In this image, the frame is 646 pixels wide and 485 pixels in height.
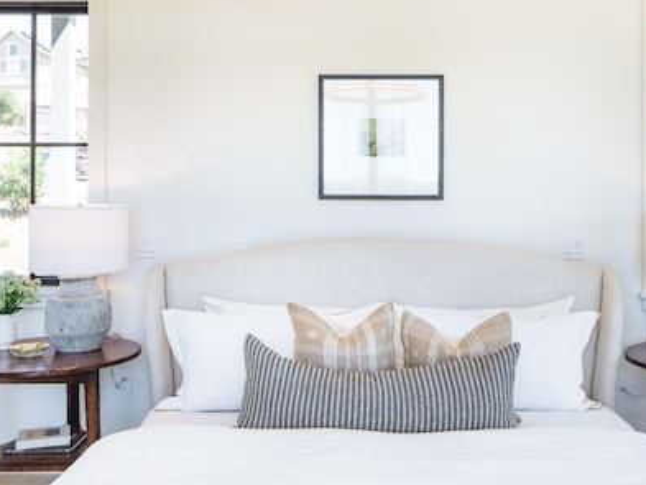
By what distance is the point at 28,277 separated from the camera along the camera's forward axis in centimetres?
350

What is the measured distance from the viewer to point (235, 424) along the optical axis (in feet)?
7.89

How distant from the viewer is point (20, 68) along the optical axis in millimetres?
3605

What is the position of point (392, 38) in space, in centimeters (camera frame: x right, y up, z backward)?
(33, 96, -330)

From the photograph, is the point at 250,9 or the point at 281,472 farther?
the point at 250,9

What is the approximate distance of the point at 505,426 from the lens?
2.15 meters

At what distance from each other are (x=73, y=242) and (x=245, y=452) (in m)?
1.40

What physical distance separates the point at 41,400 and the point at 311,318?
5.58 feet

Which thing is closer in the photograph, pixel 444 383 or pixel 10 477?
pixel 444 383

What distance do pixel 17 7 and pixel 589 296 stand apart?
10.2 feet

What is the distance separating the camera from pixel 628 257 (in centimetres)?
316

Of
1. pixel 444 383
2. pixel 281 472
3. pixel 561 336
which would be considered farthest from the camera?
pixel 561 336

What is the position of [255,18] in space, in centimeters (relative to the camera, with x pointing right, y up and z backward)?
(-31, 106, -335)

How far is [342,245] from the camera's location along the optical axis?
10.3 ft

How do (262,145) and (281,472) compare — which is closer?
(281,472)

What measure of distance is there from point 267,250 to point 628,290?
1.72 metres

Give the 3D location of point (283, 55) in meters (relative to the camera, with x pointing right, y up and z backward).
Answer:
(-0.18, 0.89, -3.34)

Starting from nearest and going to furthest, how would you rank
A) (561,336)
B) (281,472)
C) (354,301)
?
(281,472)
(561,336)
(354,301)

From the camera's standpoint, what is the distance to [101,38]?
342 centimetres

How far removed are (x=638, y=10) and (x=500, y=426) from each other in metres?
2.19

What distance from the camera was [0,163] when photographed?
3587 millimetres

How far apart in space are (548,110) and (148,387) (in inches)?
91.2

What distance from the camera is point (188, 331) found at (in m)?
2.76
